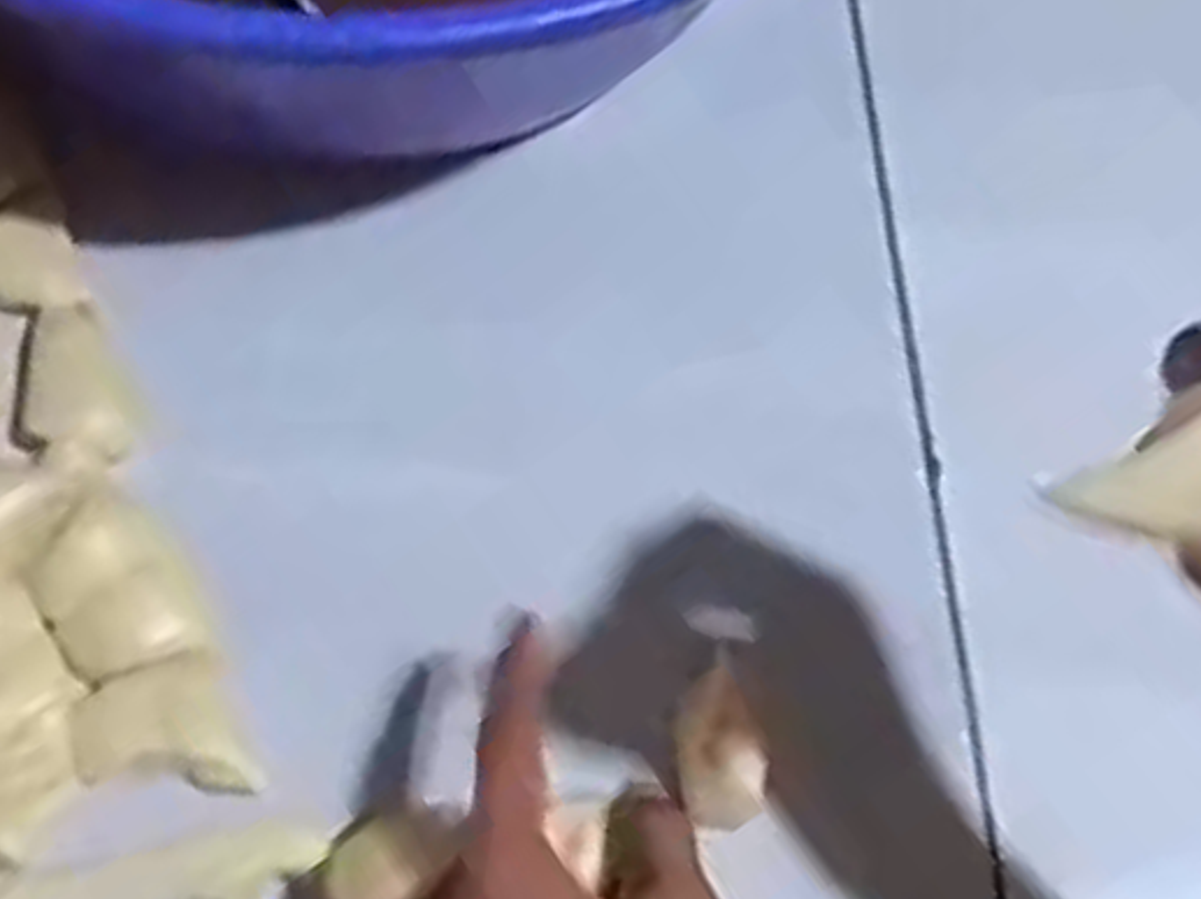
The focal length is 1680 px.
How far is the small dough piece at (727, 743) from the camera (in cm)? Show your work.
Endpoints: (713, 656), (730, 833)
Real span ~ 5.3 cm
Apparent span = sqrt((730 - 713)**2 + (833 - 656)**2) = 178 px
Distance from the camera = focal length * real span / apparent span = 1680 * 5.3 / 178 = 50.0 cm
